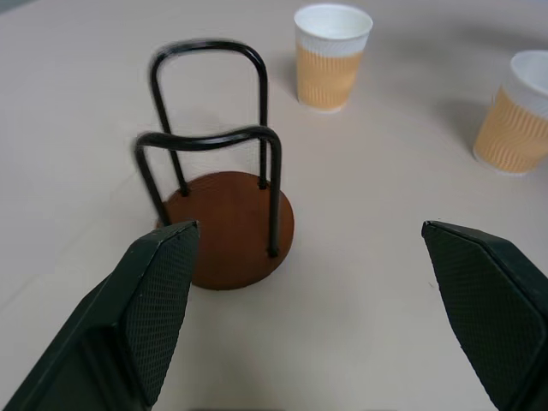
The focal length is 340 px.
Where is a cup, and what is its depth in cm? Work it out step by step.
Pixel: (324, 46)
Opposite edges: (297, 57), (360, 57)
Size in pixels = 360 - 297 = 63 px
Actual size ≈ 5.9 cm
Depth = focal length × actual size / size in pixels = 340 × 5.9 / 63 = 31.8 cm
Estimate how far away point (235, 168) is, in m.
0.302
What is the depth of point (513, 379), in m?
0.065
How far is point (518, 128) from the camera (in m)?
0.272
